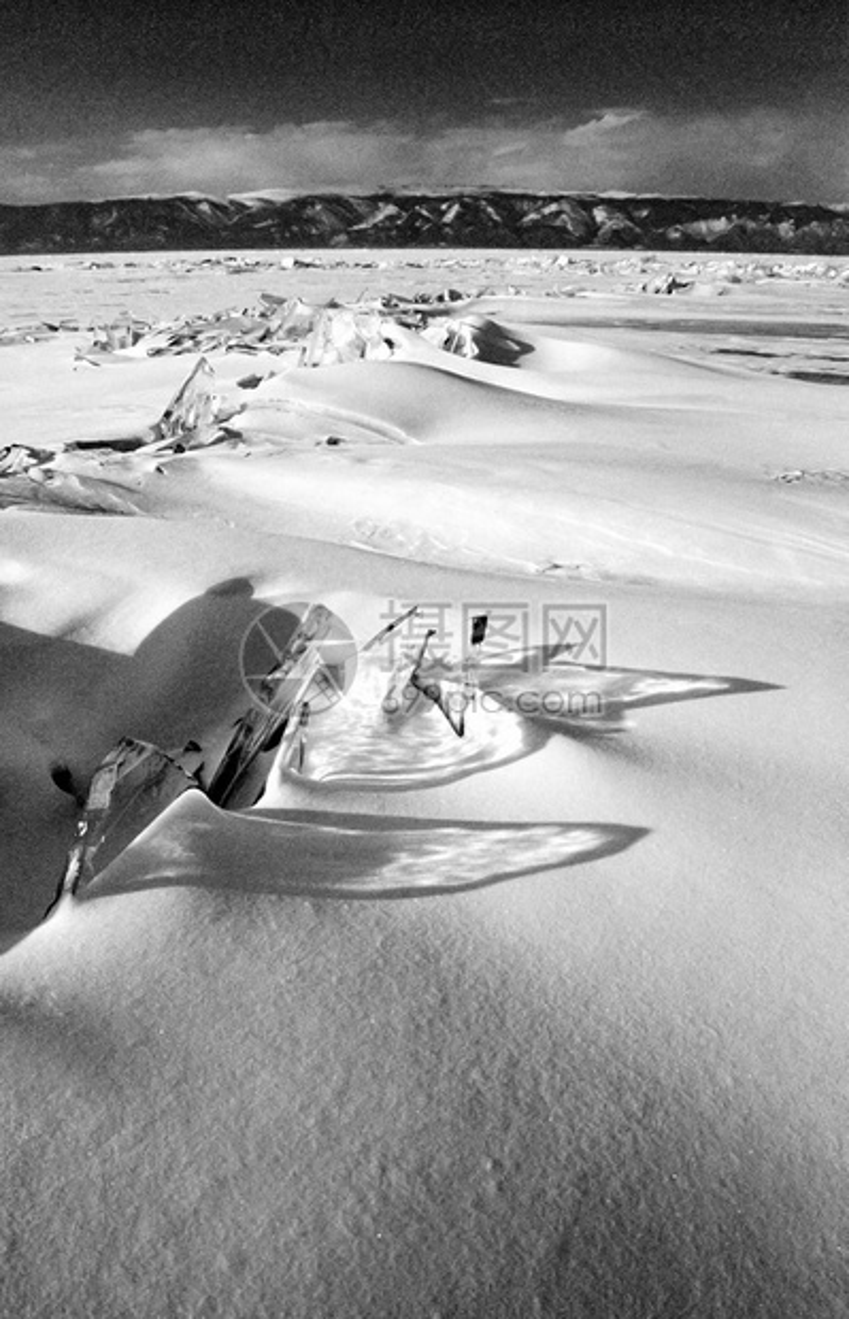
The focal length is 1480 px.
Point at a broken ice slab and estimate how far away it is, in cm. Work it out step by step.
Position in the image: (273, 715)
Endpoints: (226, 805), (326, 609)
Apparent span = sqrt((326 - 226)^2 + (805 - 609)^2) = 220 px
Actual span ≈ 72.7 cm
Distance = focal length * actual span / apparent span = 1480 * 72.7 / 220 = 489.1 cm
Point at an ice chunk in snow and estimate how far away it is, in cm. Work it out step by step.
Position in the image: (122, 807)
Endpoints: (58, 896), (162, 752)
Apparent span = sqrt((162 - 58)^2 + (896 - 752)^2) = 178 px
Actual span ≈ 51.6 cm
Distance = focal length * actual span / apparent span = 1480 * 51.6 / 178 = 429.0 cm
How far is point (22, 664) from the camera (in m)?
5.54
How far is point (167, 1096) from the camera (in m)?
3.26
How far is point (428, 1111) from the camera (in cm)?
327.0
